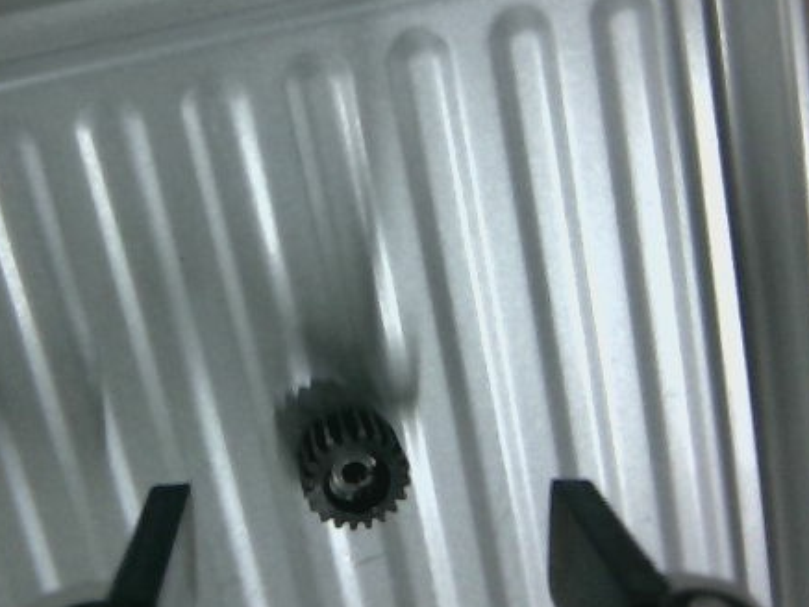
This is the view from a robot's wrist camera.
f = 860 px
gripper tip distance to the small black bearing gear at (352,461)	15 mm.
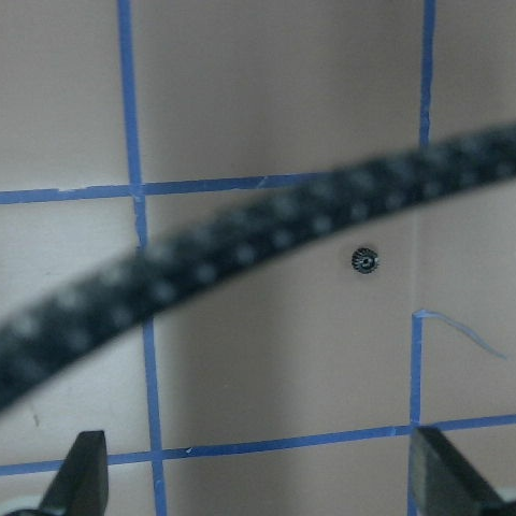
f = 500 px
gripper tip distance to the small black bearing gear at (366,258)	297 mm.
